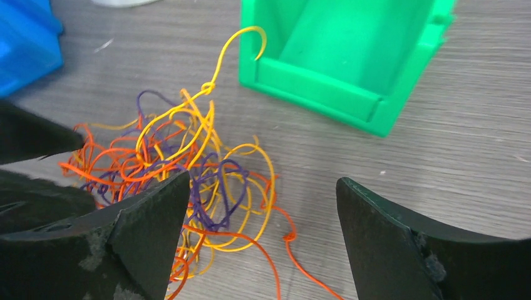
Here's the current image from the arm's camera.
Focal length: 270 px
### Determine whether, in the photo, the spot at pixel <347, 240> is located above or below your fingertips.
below

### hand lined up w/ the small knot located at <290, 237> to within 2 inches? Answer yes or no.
no

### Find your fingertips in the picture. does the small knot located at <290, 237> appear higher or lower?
lower

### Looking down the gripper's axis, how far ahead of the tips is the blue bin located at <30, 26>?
about 7.0 inches

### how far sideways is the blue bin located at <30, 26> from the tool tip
9.0 inches left

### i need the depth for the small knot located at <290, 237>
about 8.4 inches

